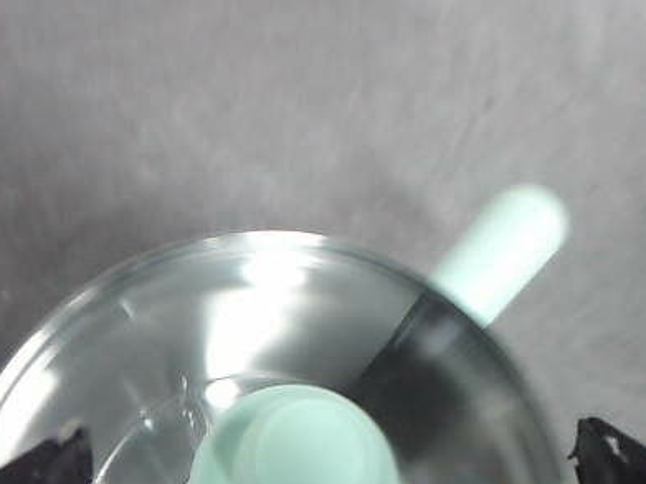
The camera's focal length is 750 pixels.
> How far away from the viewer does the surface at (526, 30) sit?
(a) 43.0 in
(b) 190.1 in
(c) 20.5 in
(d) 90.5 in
c
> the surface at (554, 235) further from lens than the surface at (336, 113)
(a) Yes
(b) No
b
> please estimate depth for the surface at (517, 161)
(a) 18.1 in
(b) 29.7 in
a
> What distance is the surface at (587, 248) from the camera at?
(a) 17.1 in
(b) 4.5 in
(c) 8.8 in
a
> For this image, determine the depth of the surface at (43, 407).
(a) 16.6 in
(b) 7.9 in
b
